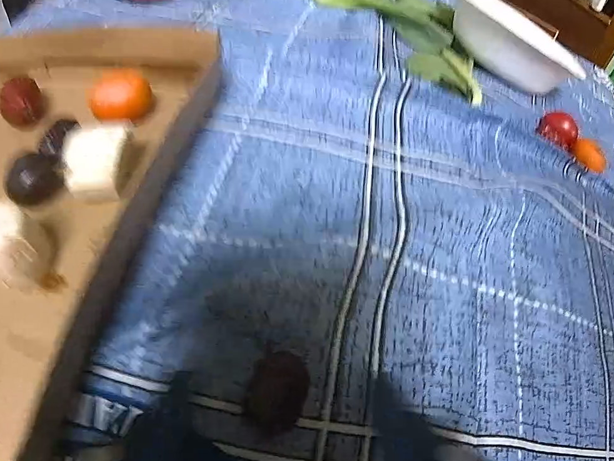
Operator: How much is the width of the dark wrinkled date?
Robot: About 2.0 centimetres.
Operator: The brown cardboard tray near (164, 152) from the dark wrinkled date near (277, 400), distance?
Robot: About 10.1 centimetres.
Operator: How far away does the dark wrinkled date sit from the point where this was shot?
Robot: About 11.4 centimetres.
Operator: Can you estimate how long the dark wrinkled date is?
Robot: About 2.9 centimetres.
